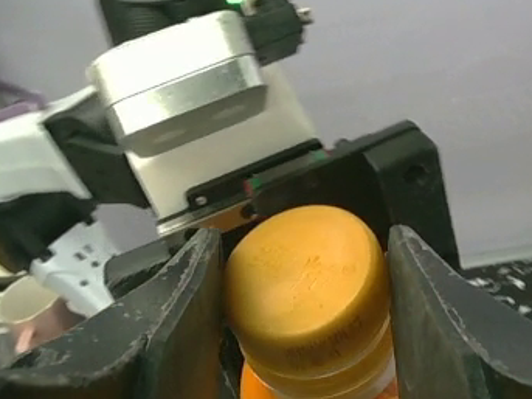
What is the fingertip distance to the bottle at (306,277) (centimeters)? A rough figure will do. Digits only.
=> 2
